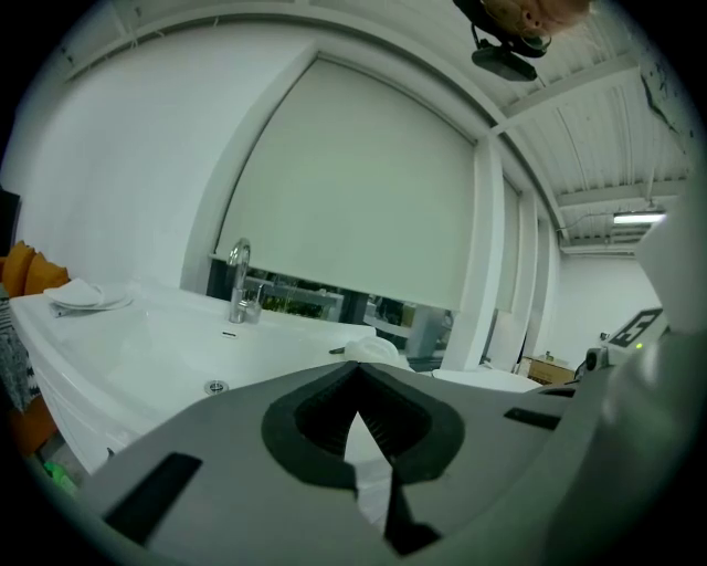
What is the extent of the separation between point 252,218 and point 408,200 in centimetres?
84.6

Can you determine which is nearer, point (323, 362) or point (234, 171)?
point (323, 362)

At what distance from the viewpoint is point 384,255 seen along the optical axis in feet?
2.918

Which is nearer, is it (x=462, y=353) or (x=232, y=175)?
(x=232, y=175)

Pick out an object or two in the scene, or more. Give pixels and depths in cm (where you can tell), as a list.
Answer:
- faucet [240, 283]: 45.7 cm
- sink [166, 344]

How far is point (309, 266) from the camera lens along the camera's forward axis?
0.768 m

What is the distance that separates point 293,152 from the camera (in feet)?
2.253

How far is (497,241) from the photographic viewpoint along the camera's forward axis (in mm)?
1027

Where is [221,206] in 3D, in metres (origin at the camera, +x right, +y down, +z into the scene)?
(-0.594, -0.331, 0.587)

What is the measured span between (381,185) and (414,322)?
1.243 meters

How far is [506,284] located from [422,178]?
1.429 m

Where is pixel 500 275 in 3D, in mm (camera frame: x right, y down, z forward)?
(1445, -46, 1344)

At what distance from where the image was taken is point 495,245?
1.015 m

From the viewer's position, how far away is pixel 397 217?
2.946 feet

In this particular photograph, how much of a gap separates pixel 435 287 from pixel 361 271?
1.752 ft

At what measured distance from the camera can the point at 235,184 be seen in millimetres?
624

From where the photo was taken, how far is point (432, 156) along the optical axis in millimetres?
964

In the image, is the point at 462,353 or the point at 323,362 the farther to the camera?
the point at 462,353
